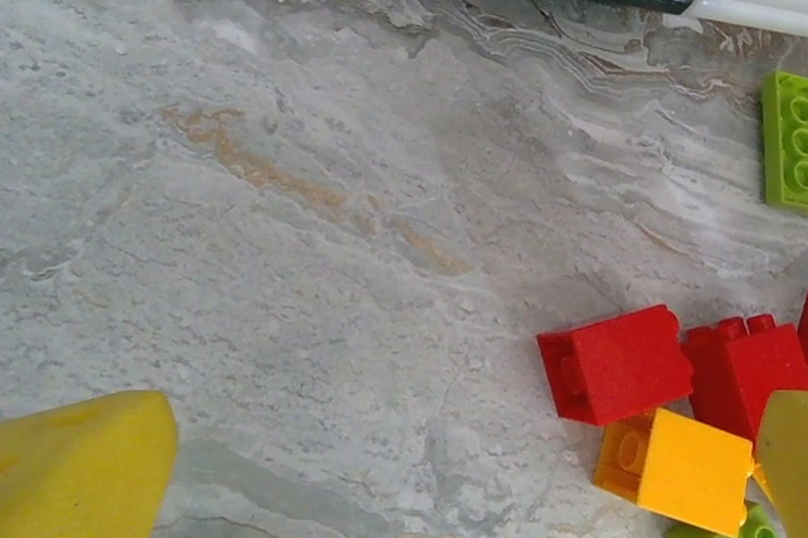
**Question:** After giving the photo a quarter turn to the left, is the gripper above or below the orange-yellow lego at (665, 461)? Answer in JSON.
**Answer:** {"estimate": "below"}

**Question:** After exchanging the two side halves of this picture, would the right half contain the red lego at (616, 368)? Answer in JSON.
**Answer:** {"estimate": "no"}

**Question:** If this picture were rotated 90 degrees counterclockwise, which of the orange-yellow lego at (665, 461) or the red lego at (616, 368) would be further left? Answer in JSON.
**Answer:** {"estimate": "the red lego"}

